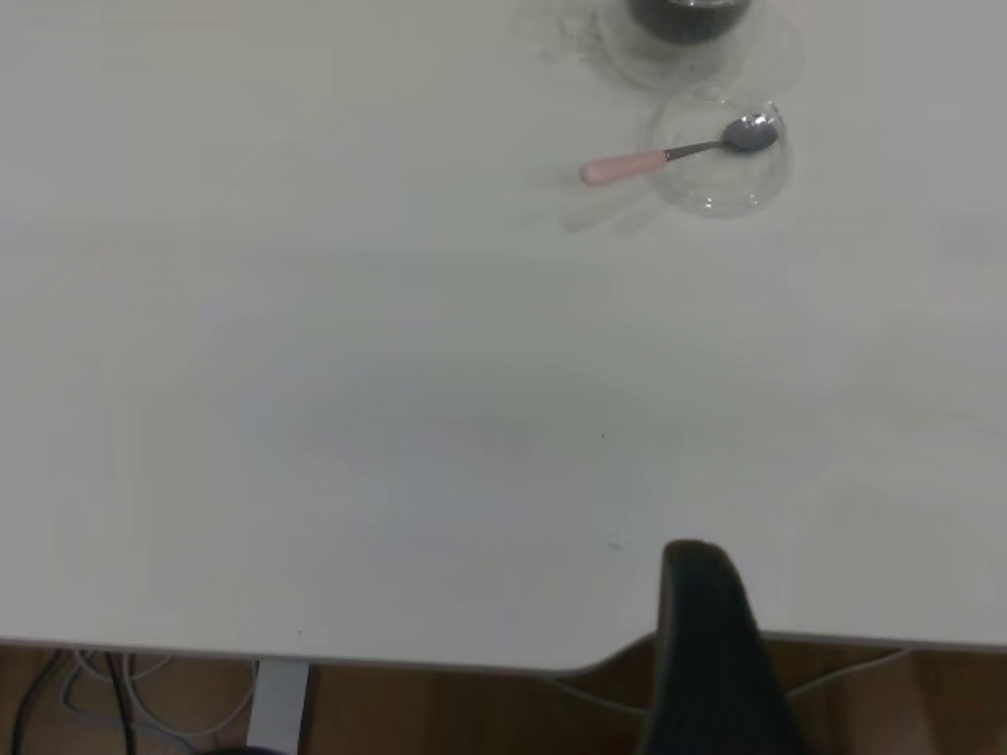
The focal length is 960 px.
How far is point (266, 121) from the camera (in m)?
0.562
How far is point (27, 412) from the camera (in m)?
0.483
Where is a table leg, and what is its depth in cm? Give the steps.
Position in the image: (276, 707)
Endpoints: (252, 702), (302, 708)
Apparent size = sqrt((302 - 252)^2 + (708 - 702)^2) = 50 px
True size: about 6.3 cm
Depth = focal length * true size / apparent size = 960 * 6.3 / 50 = 121.0 cm
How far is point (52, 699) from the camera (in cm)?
125.1
